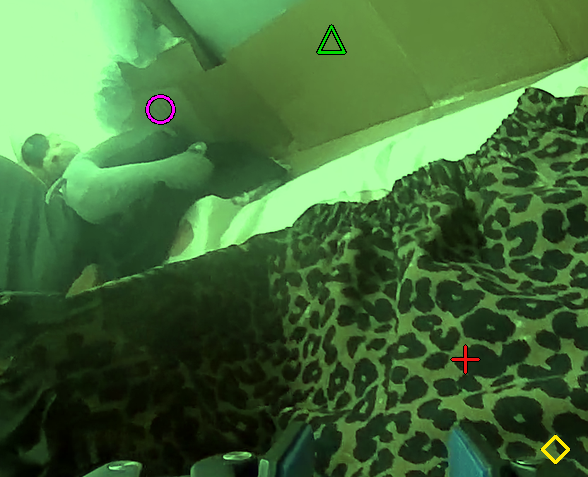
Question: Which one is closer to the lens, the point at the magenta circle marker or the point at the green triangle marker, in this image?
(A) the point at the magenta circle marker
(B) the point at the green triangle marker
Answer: B

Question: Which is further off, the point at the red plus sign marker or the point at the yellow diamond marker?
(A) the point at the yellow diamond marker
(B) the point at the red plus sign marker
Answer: B

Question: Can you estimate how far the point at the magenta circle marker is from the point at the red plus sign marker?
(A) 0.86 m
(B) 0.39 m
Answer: A

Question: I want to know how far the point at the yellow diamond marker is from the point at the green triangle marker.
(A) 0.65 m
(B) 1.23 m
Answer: A

